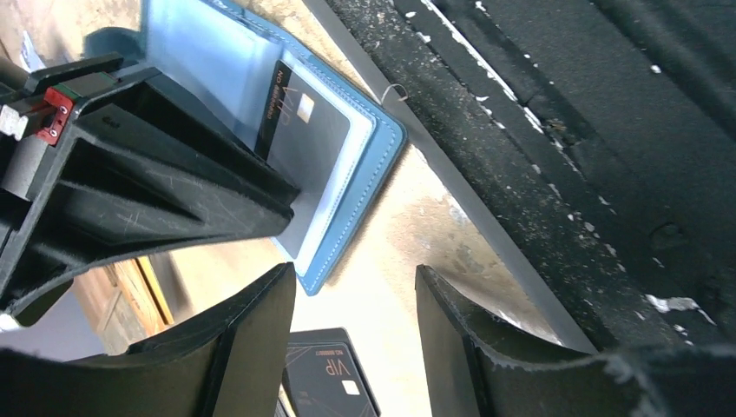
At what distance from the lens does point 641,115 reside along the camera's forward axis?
9.6 cm

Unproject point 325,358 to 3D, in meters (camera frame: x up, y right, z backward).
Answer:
(-0.086, -0.029, -0.218)

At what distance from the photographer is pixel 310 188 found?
7.00 inches

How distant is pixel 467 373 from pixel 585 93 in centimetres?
8.3

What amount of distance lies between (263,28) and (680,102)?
0.160m

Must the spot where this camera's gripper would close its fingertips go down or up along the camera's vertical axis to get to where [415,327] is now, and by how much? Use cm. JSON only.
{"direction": "down", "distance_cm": 2.9}

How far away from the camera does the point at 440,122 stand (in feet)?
0.459

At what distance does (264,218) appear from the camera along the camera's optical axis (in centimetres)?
15.3

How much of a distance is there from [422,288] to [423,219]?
36 mm

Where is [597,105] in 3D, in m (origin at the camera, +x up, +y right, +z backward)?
(0.029, 0.061, -0.101)

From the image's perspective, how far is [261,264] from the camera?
0.235m

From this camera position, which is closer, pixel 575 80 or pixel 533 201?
pixel 575 80

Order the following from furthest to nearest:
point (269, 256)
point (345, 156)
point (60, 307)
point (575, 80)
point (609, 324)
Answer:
1. point (60, 307)
2. point (269, 256)
3. point (345, 156)
4. point (609, 324)
5. point (575, 80)

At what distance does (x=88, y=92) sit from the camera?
13.0 cm

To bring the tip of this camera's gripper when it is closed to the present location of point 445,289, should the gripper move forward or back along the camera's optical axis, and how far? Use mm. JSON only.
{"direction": "back", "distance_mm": 36}

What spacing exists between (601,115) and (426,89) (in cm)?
6.0

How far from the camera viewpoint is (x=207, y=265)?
11.17 inches

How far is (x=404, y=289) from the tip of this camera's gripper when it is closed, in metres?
0.031

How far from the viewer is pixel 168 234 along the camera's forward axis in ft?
0.501

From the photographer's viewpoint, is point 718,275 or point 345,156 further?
point 345,156

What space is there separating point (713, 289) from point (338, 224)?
5.13 inches

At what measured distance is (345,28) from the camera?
157 mm

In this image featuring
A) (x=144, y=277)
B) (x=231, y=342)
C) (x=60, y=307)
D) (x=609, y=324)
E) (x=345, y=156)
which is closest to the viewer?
(x=231, y=342)

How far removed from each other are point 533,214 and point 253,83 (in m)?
0.136

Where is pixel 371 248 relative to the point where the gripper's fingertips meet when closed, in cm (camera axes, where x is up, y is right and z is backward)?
(0.7, 0.7, -2.5)

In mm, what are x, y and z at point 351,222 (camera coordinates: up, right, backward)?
(-5, -10, -167)
